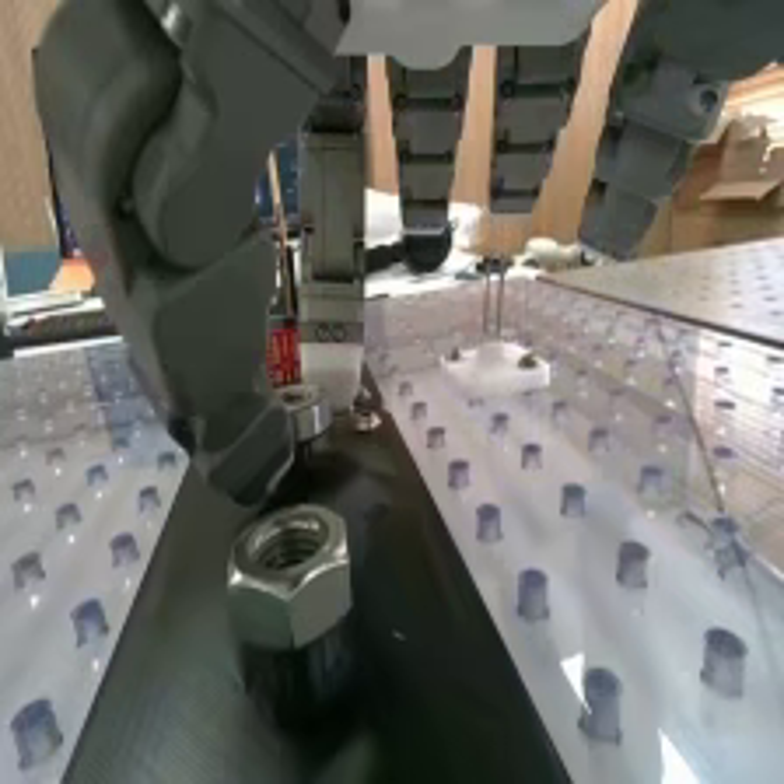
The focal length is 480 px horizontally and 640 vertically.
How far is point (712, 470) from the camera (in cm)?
13.4
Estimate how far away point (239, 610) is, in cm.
7.3
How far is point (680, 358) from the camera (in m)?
0.213
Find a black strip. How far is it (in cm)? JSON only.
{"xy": [418, 673], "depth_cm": 7.8}
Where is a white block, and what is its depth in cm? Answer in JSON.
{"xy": [495, 369], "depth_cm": 20.4}
